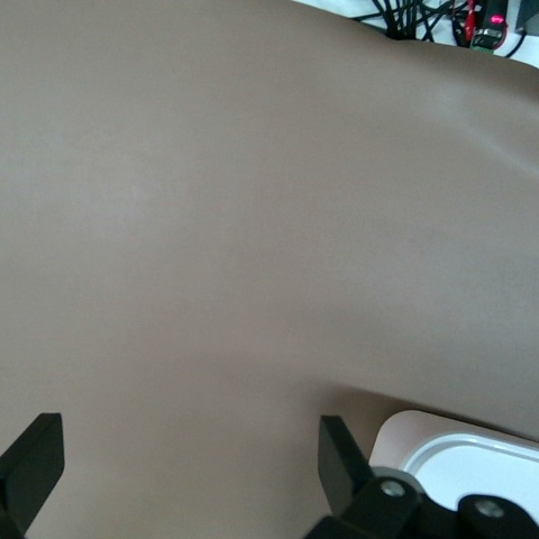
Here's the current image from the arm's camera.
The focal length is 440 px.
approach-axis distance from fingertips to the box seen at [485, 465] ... 253 millimetres
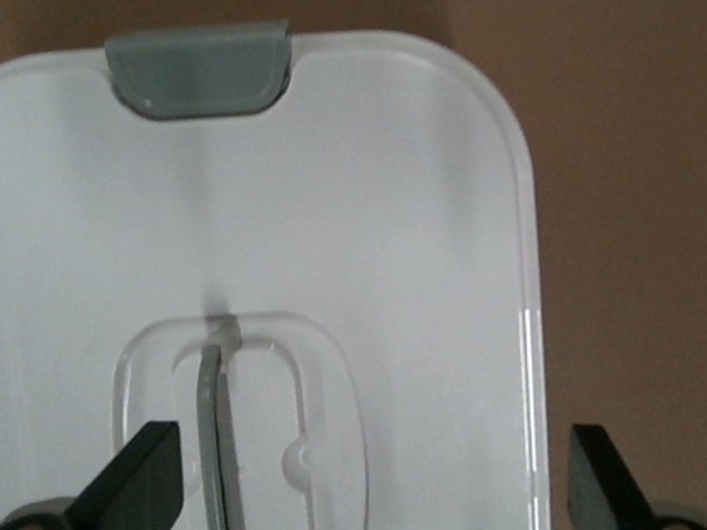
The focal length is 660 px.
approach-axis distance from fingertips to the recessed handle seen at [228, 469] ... 85 millimetres
